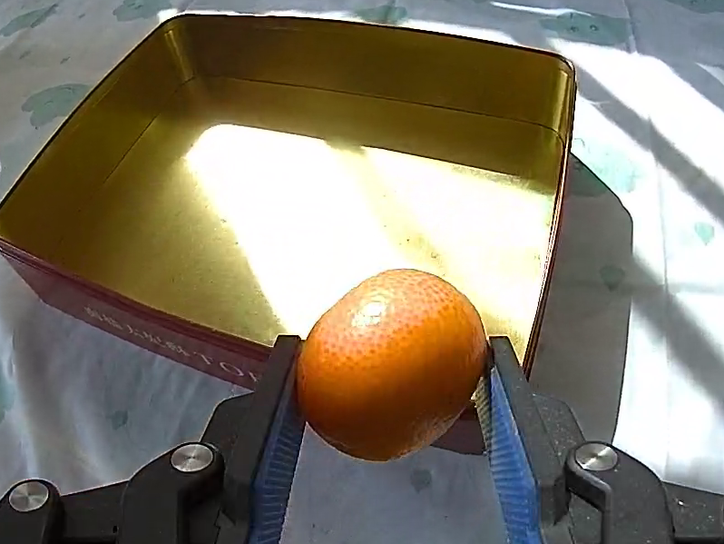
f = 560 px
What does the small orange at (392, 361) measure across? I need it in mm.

About 39 millimeters.

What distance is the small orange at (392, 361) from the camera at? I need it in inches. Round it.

About 4 inches.

